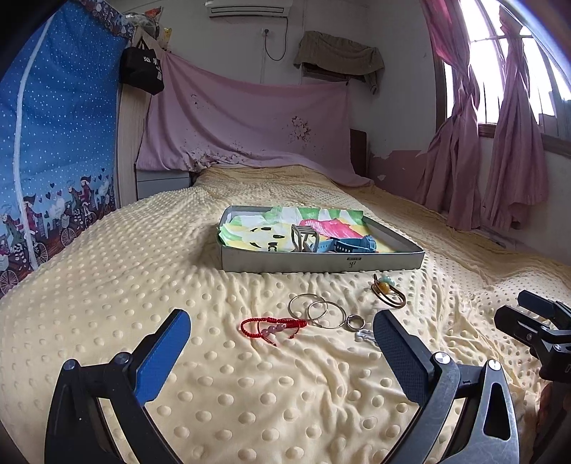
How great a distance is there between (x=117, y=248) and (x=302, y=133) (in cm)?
175.2

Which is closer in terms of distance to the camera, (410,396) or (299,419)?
(410,396)

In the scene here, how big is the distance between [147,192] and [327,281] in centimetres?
151.4

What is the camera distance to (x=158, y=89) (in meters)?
1.008

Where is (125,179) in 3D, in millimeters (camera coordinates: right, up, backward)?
(-1044, 463, -1140)

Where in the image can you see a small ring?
[355,322]

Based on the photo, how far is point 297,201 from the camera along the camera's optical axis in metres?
0.770

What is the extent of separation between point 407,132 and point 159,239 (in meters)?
1.699

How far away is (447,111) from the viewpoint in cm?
84.9

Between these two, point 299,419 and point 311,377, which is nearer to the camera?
point 299,419

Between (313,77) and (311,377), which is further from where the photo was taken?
(313,77)

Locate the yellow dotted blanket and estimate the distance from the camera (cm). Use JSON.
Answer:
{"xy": [250, 393], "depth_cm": 13.7}

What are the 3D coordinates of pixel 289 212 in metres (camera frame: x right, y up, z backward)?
(0.019, 0.086, -0.515)

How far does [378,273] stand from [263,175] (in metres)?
1.199

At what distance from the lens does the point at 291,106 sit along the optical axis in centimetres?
160.4

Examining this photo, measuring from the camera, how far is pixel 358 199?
1.243m

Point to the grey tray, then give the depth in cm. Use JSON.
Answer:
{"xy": [321, 264], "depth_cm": 29.8}

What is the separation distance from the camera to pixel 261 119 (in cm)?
158.1

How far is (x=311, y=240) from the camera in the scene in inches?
12.04

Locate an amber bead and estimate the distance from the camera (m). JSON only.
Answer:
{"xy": [383, 287], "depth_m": 0.270}

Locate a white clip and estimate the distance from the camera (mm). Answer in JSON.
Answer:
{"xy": [366, 336], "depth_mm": 196}

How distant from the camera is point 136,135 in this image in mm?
1159

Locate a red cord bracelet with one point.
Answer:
(273, 327)
